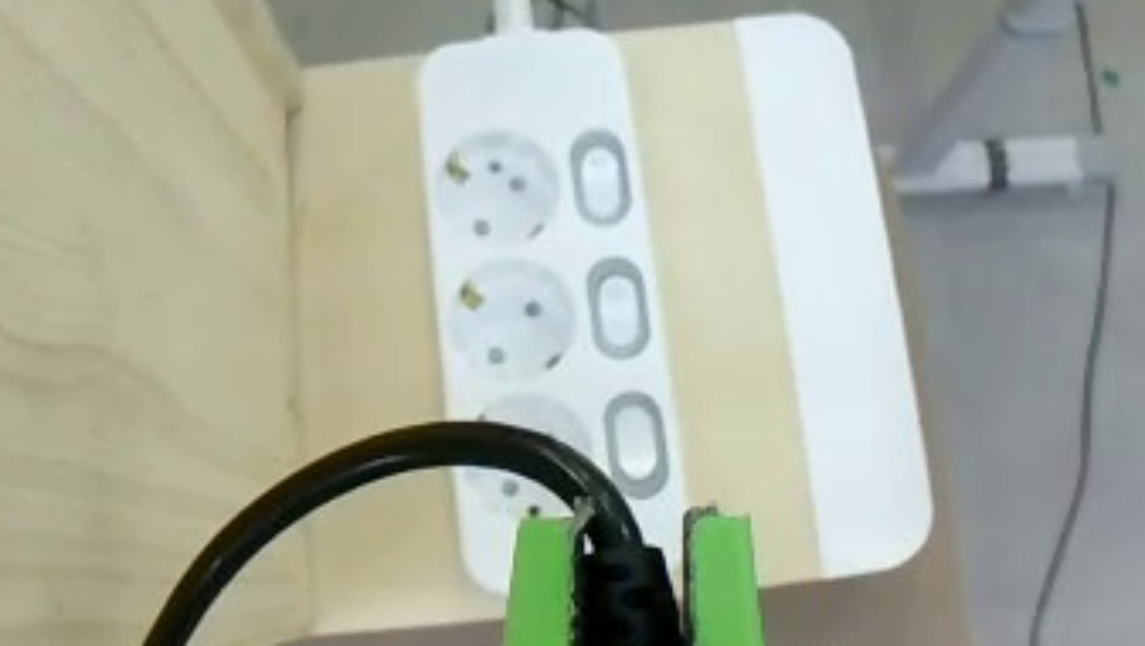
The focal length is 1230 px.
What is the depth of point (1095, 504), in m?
1.33
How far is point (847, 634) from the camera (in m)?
0.44
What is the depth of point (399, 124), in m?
0.43
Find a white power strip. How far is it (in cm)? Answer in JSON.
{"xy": [552, 338], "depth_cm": 36.8}
